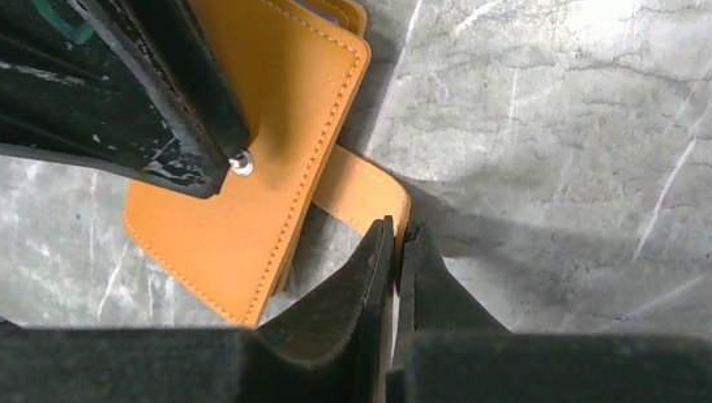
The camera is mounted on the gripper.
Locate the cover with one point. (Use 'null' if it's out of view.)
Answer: (254, 127)
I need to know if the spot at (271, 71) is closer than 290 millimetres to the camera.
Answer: Yep
